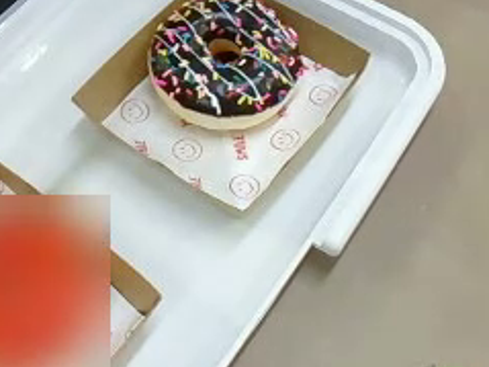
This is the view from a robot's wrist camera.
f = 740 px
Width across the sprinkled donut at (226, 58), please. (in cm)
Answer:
9.0 centimeters
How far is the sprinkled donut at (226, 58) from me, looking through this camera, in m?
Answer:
0.461 meters
